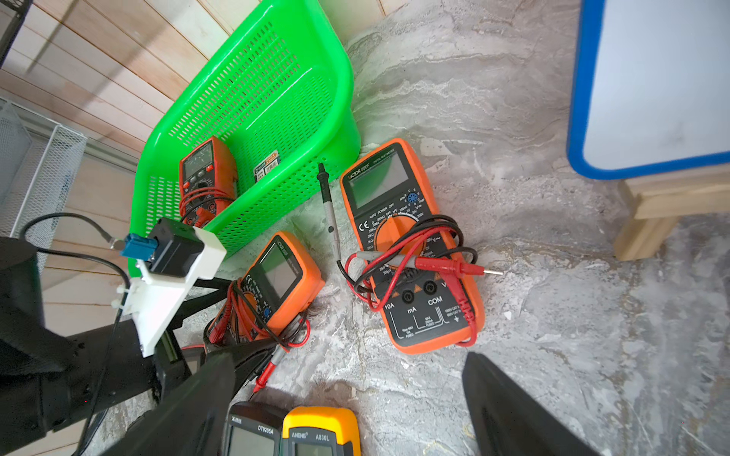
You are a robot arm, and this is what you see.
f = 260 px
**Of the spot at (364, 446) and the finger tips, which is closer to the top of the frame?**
the finger tips

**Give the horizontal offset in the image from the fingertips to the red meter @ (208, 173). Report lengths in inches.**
8.4 to the left

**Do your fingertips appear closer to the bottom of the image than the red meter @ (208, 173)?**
yes

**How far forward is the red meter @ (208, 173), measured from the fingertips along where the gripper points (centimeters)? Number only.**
30.6

